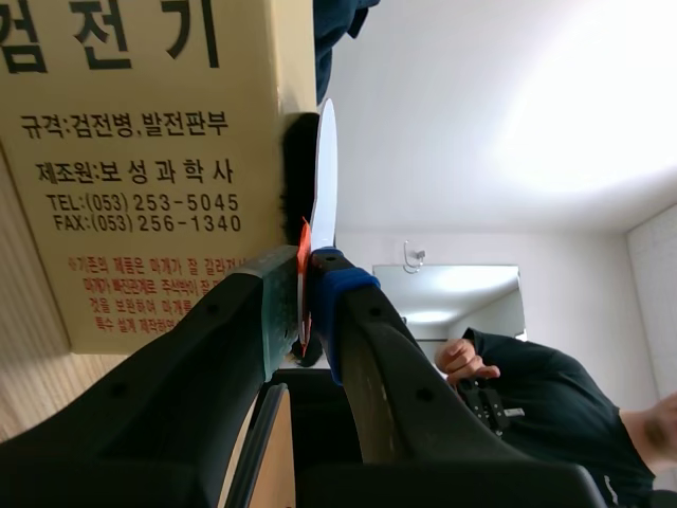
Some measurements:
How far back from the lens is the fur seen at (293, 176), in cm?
14
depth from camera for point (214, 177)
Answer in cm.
14
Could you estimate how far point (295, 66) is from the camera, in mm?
154
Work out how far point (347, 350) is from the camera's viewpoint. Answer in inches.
4
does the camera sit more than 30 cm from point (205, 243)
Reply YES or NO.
NO
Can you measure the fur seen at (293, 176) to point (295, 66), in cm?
4
